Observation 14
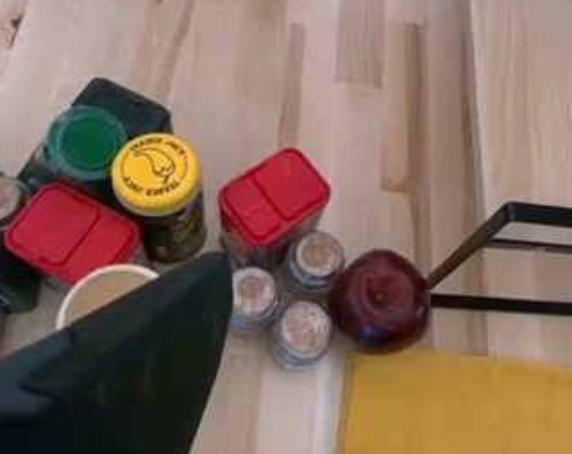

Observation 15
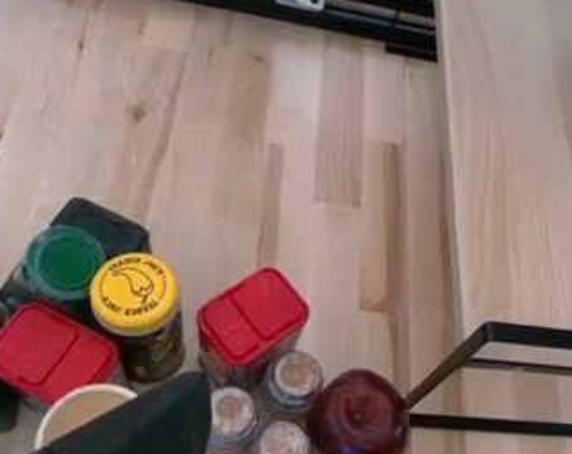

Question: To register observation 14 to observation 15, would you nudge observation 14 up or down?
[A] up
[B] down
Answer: [B]

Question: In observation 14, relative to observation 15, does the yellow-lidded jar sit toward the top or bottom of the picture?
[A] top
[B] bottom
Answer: [A]

